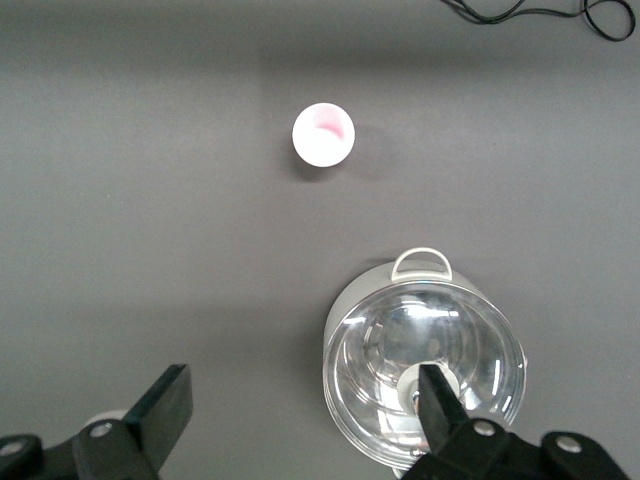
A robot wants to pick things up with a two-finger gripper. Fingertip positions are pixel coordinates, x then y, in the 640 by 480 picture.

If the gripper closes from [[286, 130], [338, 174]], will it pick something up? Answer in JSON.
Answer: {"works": true}

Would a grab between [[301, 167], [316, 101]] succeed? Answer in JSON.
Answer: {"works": true}

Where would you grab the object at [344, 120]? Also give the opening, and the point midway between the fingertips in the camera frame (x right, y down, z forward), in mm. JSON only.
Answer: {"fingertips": [[291, 148], [357, 127]], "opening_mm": 90, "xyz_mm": [2, -135, 506]}

